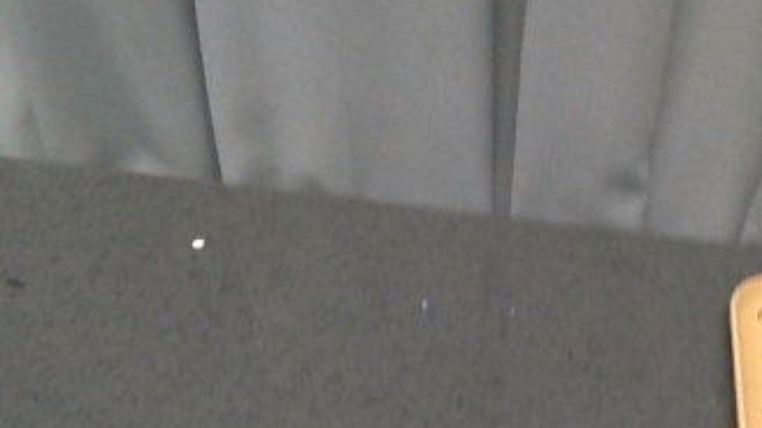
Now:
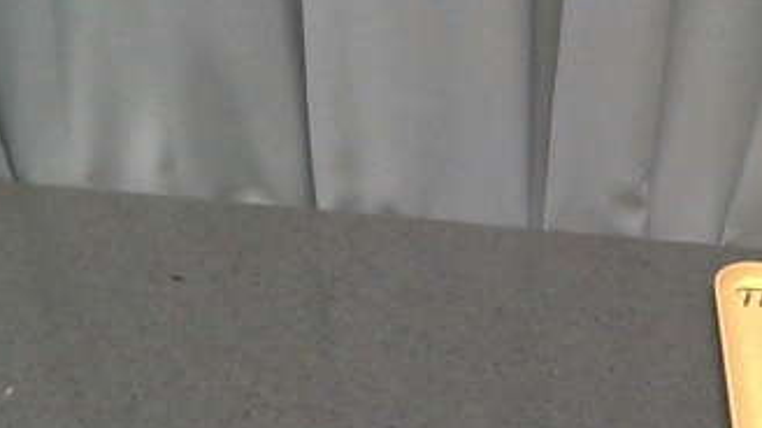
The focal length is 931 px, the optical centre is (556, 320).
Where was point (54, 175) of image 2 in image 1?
out of view
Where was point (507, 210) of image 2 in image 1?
[464, 188]
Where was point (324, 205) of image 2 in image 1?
[229, 178]
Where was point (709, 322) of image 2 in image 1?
[721, 361]
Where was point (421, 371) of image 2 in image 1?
out of view
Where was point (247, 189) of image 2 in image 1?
[133, 153]
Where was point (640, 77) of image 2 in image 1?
[638, 25]
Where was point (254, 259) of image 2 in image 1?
[126, 255]
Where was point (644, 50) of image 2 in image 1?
out of view
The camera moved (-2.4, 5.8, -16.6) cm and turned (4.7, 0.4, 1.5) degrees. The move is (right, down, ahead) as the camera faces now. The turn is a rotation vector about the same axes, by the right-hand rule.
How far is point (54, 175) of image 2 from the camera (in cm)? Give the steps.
Same point in image 1: out of view, so can't triangulate
Depth by eye ≈ 78.0 cm
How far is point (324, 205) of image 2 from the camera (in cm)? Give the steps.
Same point in image 1: (229, 178)
Lens distortion: small
Without the rotation = (229, 178) rotated by (-4.7, -0.4, -1.5) degrees = (222, 264)
Parallax in x = 222 − 324 = -102 px
Pixels from centre = 222 − 556 = -334 px
Depth = (focal length × move right − pixels from centre × move ahead) ÷ parallax = (931 × (-2.4) − (-334) × (-16.6)) ÷ (-102) = (-2234.4 − 5544.4) ÷ (-102) = -7778.8 ÷ (-102) = 76.3 cm
